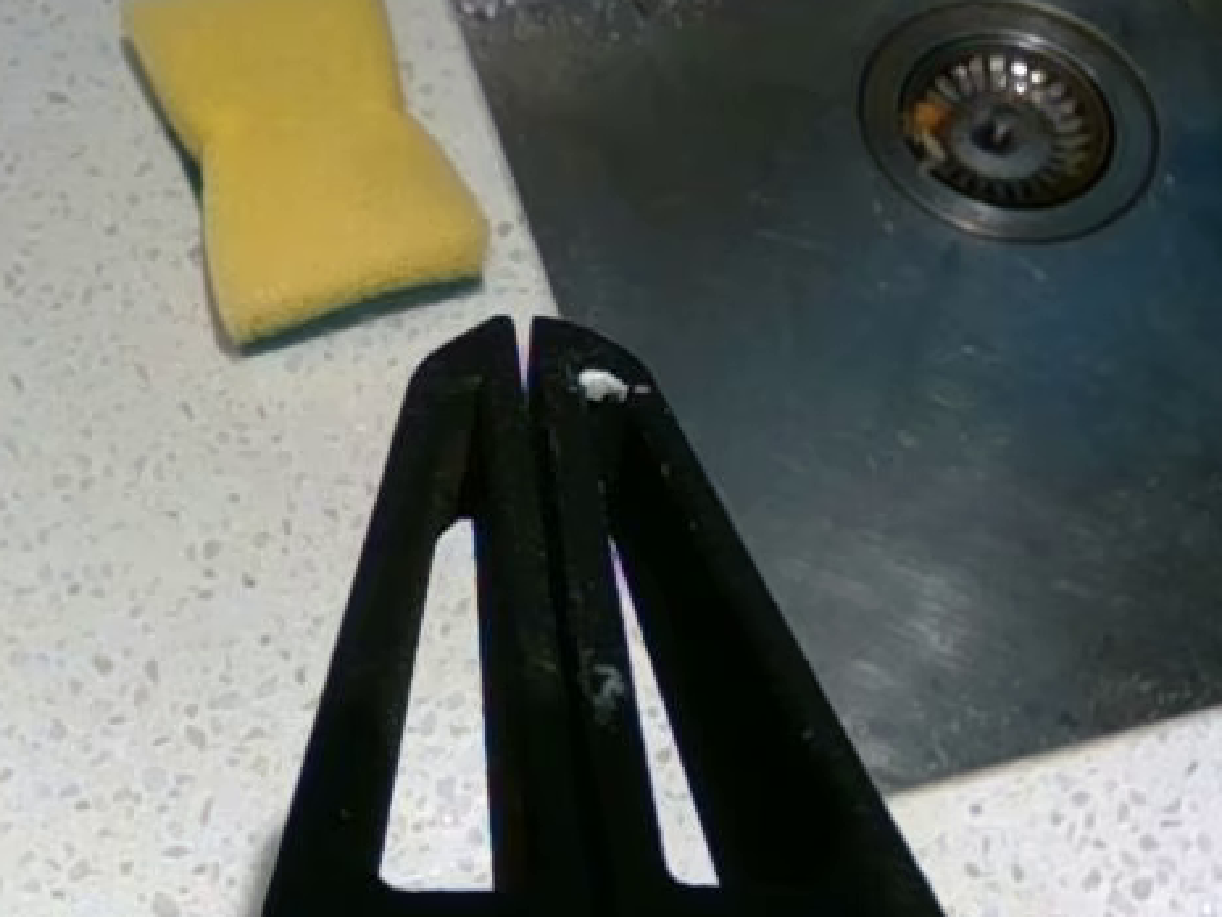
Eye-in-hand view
which one is more distant the drain near x=1012, y=127 or the yellow sponge
Return JSON.
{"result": "drain"}
The drain near x=1012, y=127: how wide in centimeters? Return JSON.
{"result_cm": 11.4}
